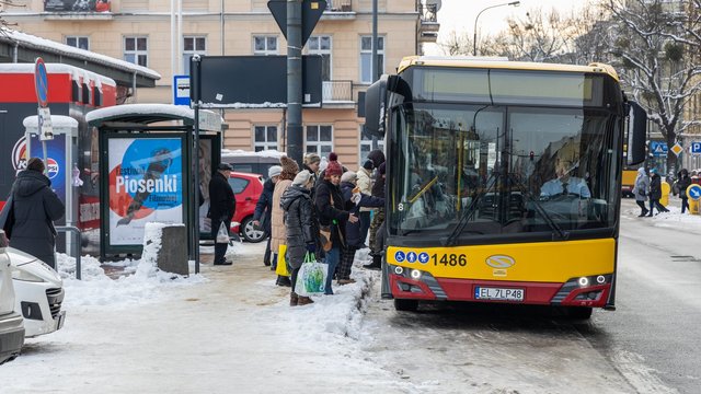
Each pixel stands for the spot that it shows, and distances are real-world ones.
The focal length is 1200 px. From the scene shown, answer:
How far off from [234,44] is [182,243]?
3769 cm

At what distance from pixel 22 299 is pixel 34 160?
12.1ft

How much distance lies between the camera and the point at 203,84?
652 inches

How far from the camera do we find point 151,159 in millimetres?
18219

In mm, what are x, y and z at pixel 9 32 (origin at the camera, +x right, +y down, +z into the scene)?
(-5342, -2581, 18719)

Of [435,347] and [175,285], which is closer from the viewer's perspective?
[435,347]

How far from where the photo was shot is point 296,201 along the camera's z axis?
517 inches

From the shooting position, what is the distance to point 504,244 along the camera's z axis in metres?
12.2

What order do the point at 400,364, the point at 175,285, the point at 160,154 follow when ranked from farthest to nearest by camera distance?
the point at 160,154, the point at 175,285, the point at 400,364

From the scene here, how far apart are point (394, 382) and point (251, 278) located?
26.6 feet

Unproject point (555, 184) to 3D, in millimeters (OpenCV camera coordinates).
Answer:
(2101, -129, 12234)

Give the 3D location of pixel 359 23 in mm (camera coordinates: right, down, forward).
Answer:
(408, -7600, 52344)

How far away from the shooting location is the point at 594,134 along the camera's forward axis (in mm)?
12367

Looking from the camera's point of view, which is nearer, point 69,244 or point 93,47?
point 69,244

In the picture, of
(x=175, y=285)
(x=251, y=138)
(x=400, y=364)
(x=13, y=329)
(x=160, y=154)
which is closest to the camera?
(x=13, y=329)

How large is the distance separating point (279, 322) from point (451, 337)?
5.63 feet

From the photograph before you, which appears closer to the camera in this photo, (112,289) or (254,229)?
(112,289)

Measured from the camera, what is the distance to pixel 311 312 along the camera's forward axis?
12.4 m

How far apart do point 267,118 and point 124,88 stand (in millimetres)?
21339

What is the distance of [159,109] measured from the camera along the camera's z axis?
18.0 metres

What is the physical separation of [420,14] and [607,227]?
4506 centimetres

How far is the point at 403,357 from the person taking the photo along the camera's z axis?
10.5m

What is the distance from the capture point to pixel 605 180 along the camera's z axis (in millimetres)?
12281
